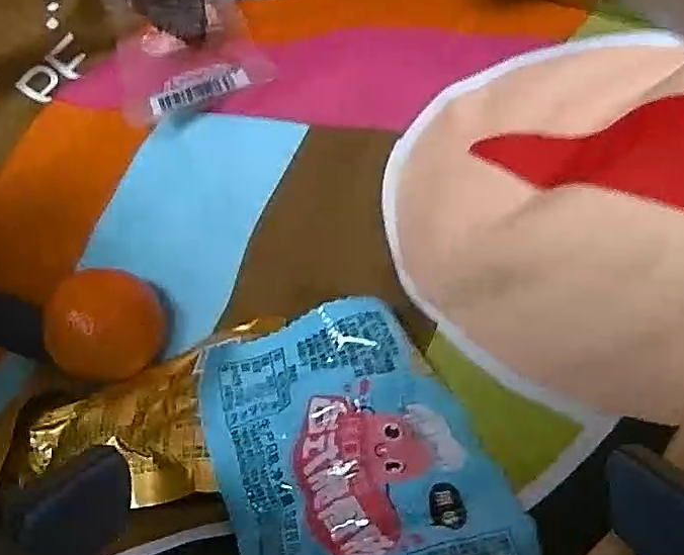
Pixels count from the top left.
(1) How far is the spot at (206, 27) from the spot at (29, 0) in centimetres?
Solution: 10.2
(2) What depth would a depth sensor at the camera report for the spot at (29, 0) in centimetres?
Solution: 30.2
(3) Taking the spot at (355, 288) as the reference, how far behind it is the spot at (161, 97) in depth in centimetres?
Solution: 4.6
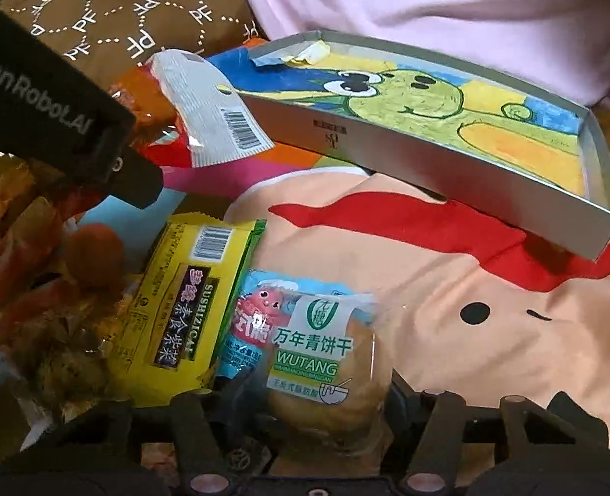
(4) How far is the spot at (600, 72) from the spot at (155, 262) in centimetres?
Solution: 56.2
(5) What depth would a depth sensor at the camera report for the spot at (536, 451) in centimetres?
Solution: 5.5
(6) Taking the spot at (181, 82) as the reference, how far behind it is the spot at (405, 184) in depth in centimetres?
Solution: 7.3
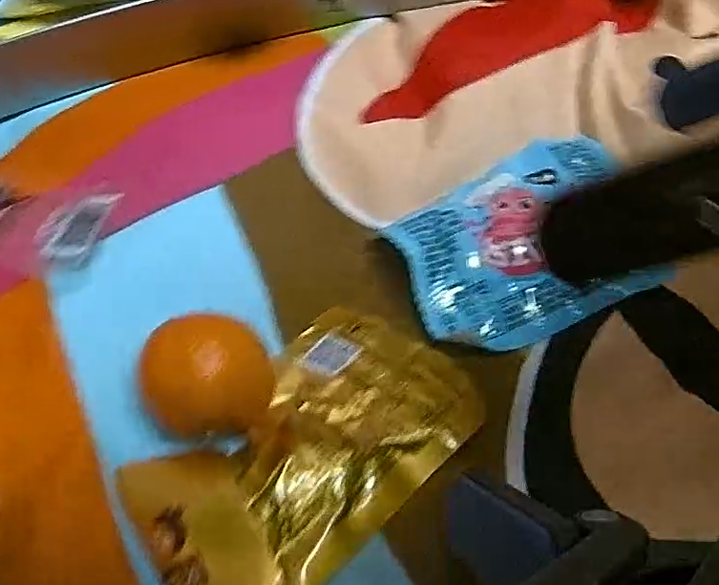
(7) How far is the spot at (254, 324) from the spot at (481, 31) in centimetres?
Solution: 15.2
(8) What depth would a depth sensor at the camera report for the spot at (303, 247) in centimetres?
Solution: 22.1
(9) Taking the spot at (670, 195) as the reference, how far behind it is the spot at (481, 31) in depth in centimetres?
Solution: 16.2
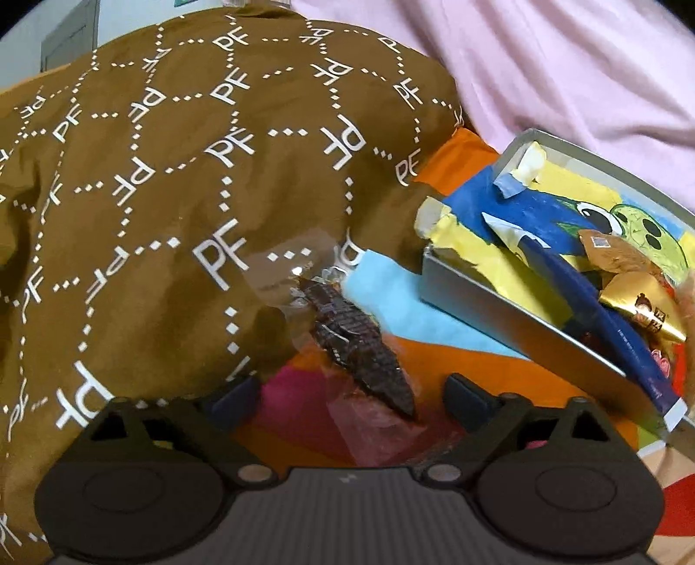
(10) How far is the spot at (612, 343) from the spot at (442, 347) in centimetres?
Solution: 9.3
(11) What depth would a depth sensor at the camera report for the spot at (498, 244) in centimetres?
Solution: 20.1
